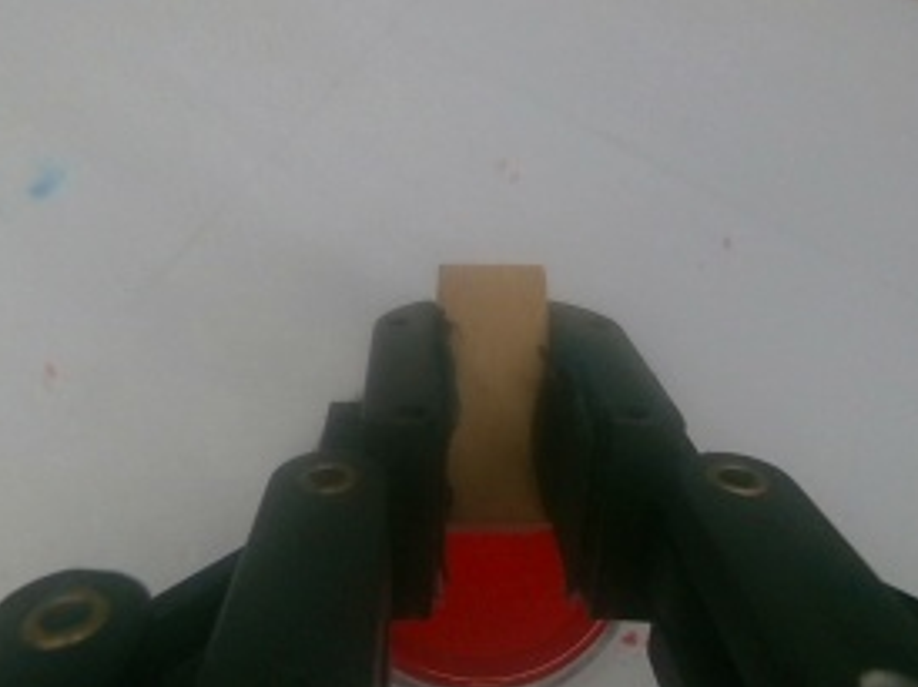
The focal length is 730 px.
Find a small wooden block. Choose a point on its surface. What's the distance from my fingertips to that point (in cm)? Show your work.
Where the fingertips would meet: pixel (488, 387), depth ≈ 11.2 cm
Small wooden block: pixel (487, 296), depth ≈ 10.2 cm
Ahead = object depth - fingertip depth = 10.2 - 11.2 = -1.0 cm
Right of the fingertips ≈ -0.1 cm
Down from the fingertips ≈ -1.3 cm
Total distance = sqrt(ahead^2 + right^2 + down^2) = sqrt((-1.0)^2 + (-0.1)^2 + (-1.3)^2) = 1.6 cm
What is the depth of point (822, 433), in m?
0.21
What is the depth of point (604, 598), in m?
0.08
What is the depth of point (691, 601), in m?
0.07
